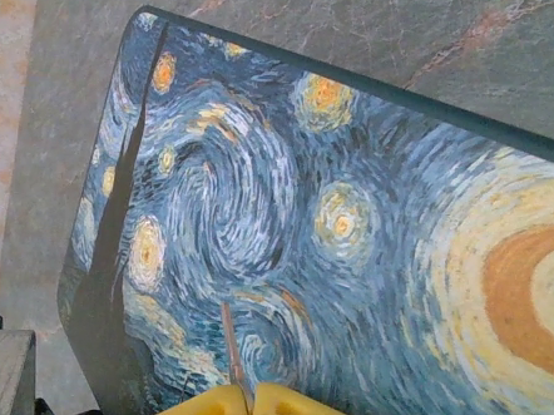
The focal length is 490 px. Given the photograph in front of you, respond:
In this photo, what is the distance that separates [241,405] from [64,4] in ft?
1.629

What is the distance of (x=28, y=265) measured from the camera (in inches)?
18.96

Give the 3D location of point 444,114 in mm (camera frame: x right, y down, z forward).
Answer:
(28, -15, 83)

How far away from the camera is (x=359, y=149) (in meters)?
0.094

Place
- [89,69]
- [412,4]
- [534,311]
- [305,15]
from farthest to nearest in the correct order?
1. [89,69]
2. [305,15]
3. [412,4]
4. [534,311]

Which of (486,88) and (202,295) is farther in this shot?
(486,88)

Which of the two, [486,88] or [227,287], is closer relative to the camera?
[227,287]

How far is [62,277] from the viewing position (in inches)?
7.89

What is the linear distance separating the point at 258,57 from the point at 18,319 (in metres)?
0.483

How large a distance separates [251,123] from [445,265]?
5.8 cm

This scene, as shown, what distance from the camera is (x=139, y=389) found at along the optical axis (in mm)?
145

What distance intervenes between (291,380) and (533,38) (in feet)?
0.393

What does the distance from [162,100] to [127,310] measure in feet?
0.221

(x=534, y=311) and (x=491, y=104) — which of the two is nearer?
(x=534, y=311)

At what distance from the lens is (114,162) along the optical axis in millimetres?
170

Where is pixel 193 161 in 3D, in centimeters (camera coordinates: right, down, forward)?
(-2.3, -1.3, 13.4)

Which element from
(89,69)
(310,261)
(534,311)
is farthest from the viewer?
(89,69)

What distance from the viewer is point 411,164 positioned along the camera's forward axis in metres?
0.085

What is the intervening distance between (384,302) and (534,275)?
0.083 feet

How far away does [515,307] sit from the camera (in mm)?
71

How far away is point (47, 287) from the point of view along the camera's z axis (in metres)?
0.433

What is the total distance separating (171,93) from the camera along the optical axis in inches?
5.73

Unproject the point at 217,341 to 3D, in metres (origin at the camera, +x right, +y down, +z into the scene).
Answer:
(-0.015, 0.033, 0.119)
